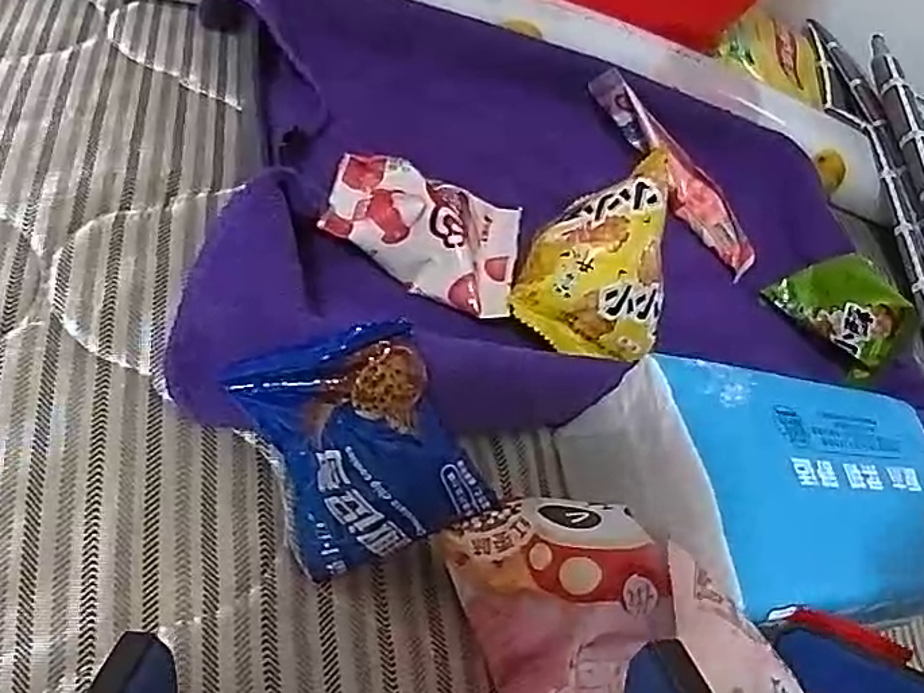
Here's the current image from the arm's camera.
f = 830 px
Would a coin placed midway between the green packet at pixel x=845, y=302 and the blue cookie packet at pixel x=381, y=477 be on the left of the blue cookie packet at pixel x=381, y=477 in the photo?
no
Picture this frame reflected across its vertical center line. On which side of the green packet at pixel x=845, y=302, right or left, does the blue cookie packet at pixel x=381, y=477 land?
right
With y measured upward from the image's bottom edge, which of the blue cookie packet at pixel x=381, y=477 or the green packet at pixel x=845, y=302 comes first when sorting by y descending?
the green packet
